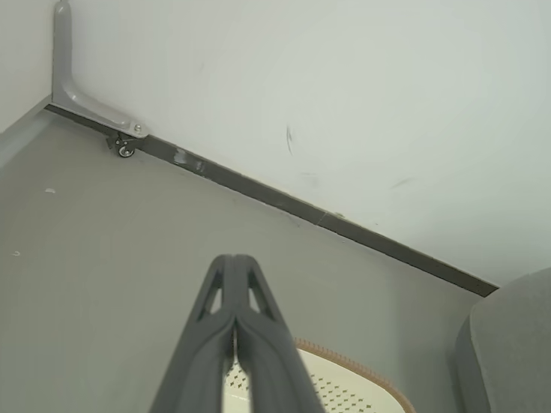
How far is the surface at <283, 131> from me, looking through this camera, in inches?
It's roughly 32.8 in from the lens.
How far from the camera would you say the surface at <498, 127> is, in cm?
I'd say 76.7 cm.
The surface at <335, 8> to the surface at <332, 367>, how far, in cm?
About 60.5 cm apart.
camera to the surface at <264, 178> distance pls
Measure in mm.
Approximately 913 mm.
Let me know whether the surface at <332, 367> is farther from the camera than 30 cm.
yes
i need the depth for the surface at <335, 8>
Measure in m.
Roughly 0.683 m.
